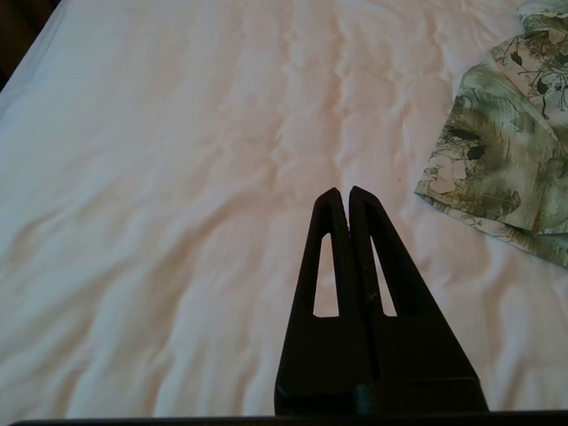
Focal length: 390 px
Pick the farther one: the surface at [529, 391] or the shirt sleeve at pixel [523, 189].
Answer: the shirt sleeve at pixel [523, 189]
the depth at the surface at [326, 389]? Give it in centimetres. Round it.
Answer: 7 cm
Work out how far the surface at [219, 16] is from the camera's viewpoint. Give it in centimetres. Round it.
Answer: 52 cm
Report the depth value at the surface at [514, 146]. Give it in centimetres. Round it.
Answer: 36 cm
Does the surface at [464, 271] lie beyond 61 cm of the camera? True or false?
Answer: false
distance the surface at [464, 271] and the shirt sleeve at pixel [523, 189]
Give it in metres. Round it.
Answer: 0.10 m
